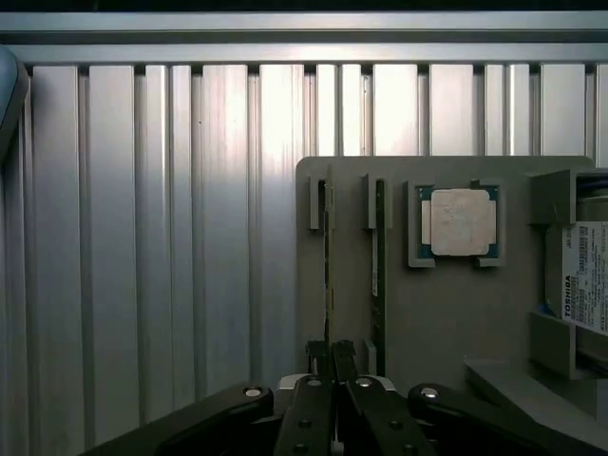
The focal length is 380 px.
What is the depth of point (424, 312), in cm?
25.4
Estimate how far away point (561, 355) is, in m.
0.23
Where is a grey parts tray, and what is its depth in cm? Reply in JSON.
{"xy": [454, 309], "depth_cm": 25.4}
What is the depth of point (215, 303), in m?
0.26
